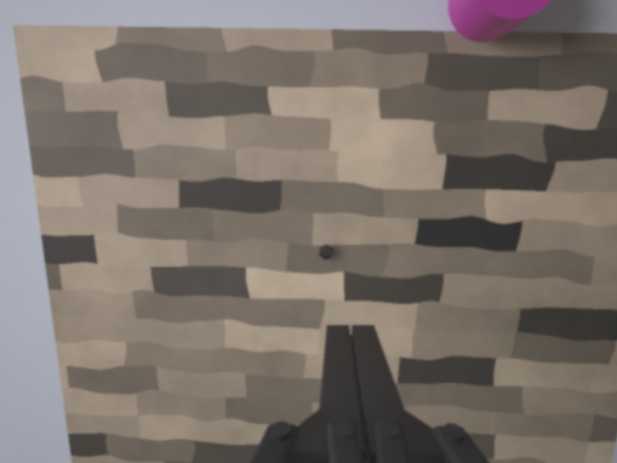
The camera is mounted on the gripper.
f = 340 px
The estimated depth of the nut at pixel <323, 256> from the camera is 25 centimetres.
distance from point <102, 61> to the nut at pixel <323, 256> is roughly 20 centimetres
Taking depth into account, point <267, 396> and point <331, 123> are 22 centimetres apart.
